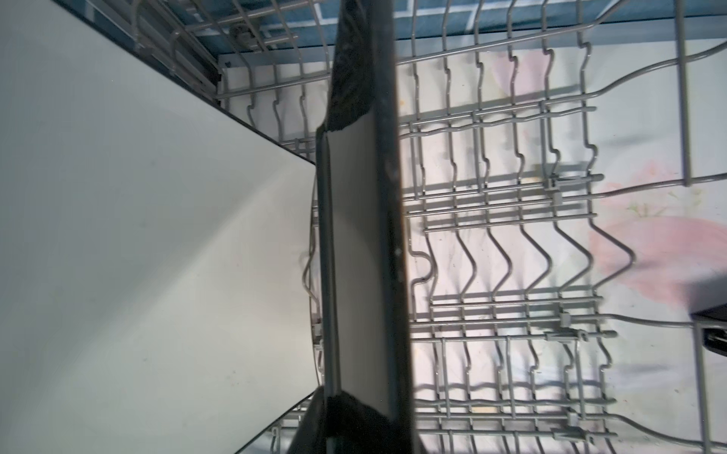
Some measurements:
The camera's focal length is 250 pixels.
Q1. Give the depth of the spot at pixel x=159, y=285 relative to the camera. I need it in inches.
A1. The camera sees the spot at pixel x=159, y=285 at a depth of 5.5 inches.

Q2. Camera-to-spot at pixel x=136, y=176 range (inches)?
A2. In this image, the depth of the spot at pixel x=136, y=176 is roughly 5.0 inches.

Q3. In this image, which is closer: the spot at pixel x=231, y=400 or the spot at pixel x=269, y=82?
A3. Of the two, the spot at pixel x=231, y=400 and the spot at pixel x=269, y=82, the one nearest the camera is the spot at pixel x=231, y=400.

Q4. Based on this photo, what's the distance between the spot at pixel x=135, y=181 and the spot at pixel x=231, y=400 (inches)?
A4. As the crow flies, the spot at pixel x=135, y=181 to the spot at pixel x=231, y=400 is 5.5 inches.

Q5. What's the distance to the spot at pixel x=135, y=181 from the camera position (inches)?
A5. Looking through the camera, the spot at pixel x=135, y=181 is about 5.0 inches away.

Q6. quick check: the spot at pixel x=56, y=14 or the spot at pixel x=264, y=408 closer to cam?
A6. Of the spot at pixel x=264, y=408 and the spot at pixel x=56, y=14, the one nearer the lens is the spot at pixel x=56, y=14.

